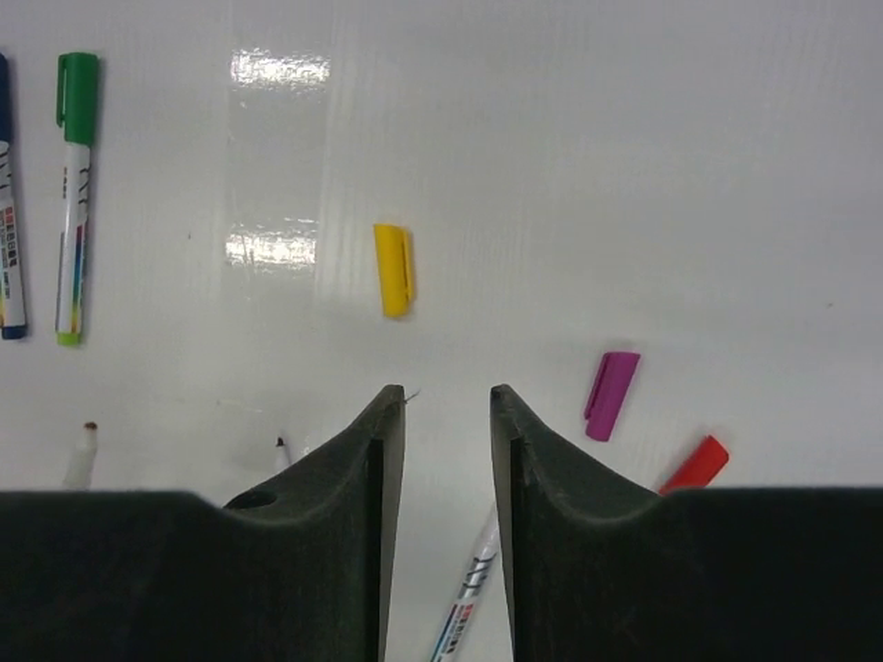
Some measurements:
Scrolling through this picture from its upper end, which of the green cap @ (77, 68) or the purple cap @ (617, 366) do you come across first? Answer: the green cap
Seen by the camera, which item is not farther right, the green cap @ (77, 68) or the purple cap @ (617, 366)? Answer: the green cap
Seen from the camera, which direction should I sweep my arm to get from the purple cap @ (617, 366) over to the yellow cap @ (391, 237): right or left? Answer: left
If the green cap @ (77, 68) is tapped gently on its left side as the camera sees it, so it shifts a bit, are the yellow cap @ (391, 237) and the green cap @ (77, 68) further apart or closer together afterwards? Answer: closer together
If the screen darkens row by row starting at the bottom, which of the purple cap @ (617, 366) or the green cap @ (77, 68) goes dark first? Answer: the purple cap
